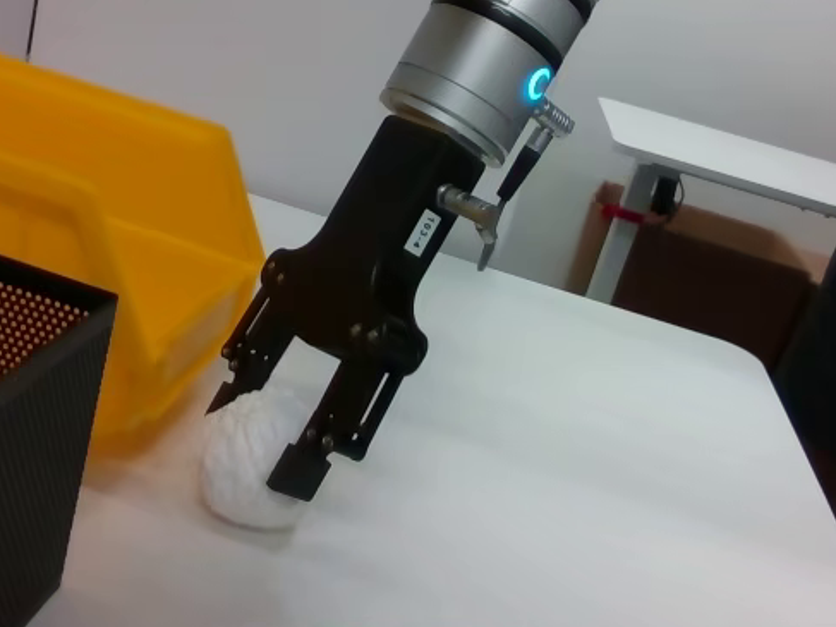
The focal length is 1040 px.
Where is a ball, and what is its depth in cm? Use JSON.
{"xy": [248, 486], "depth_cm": 40.6}
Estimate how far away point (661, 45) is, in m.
2.67
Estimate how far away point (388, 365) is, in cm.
40.2
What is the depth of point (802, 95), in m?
2.69
